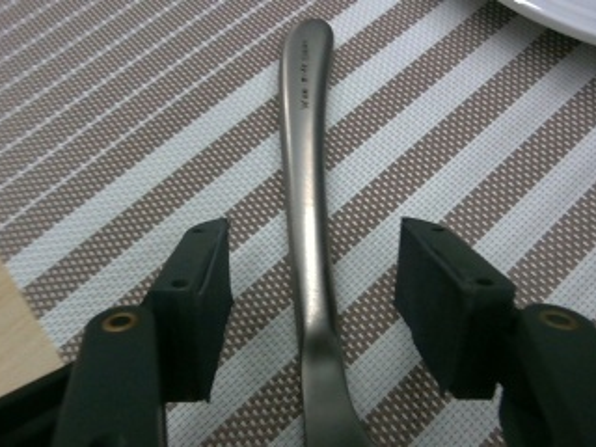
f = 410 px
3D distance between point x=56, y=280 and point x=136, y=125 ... 5.7 centimetres
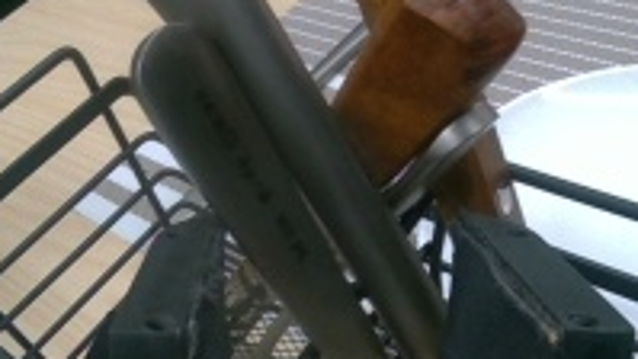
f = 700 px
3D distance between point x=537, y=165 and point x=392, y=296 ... 24.2 centimetres
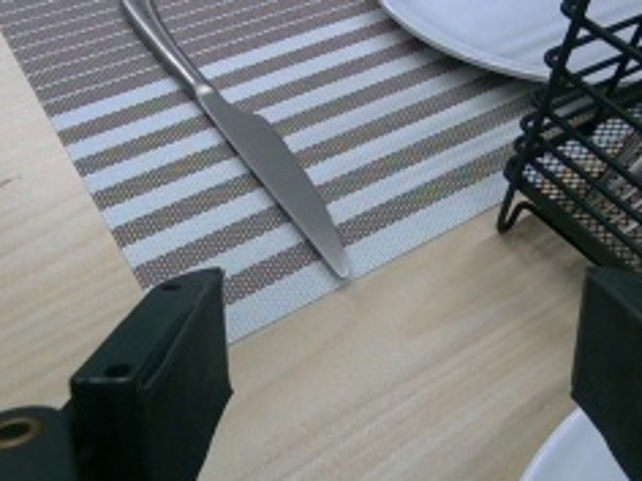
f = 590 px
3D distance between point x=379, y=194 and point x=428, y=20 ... 12.5 centimetres
